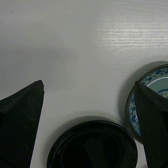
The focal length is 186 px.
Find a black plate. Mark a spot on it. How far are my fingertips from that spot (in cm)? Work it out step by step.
Where the fingertips would meet: at (89, 86), depth ≈ 14.9 cm
Black plate: at (92, 150), depth ≈ 30.1 cm
Forward = object depth − fingertip depth = 30.1 − 14.9 = 15.2 cm
Right of the fingertips ≈ -0.4 cm
Down from the fingertips ≈ 12.4 cm
Total distance = √(forward² + right² + down²) = √(15.2² + (-0.4)² + 12.4²) = 19.6 cm
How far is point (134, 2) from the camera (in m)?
0.28
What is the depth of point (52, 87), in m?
0.28
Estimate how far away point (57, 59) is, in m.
0.27
